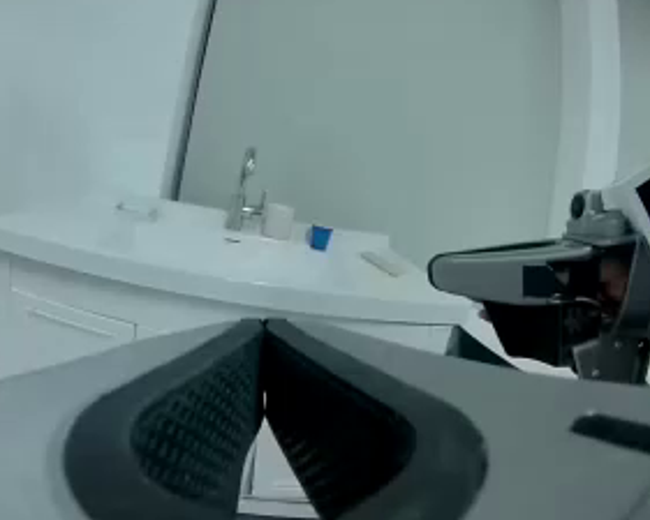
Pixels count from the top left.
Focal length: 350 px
Input: Range to the spot at pixel (58, 109)?
Output: 877 mm.
Input: How far does the spot at pixel (336, 250) sit from the spot at pixel (183, 112)?
Output: 696 mm.
Input: Along the viewing direction, how far away is the spot at pixel (264, 45)?
Output: 1069 mm.
Input: What is the distance between the camera and the spot at pixel (246, 135)?
Output: 1145 mm.
Input: How far are the spot at pixel (58, 109) and the spot at pixel (38, 5) from each other?
Output: 429 mm.
Input: How much distance separates the camera from the spot at pixel (183, 112)?
Output: 1040 mm.
Input: Is the separation between the spot at pixel (336, 250) and the camera under 3000 mm?
Output: Yep.
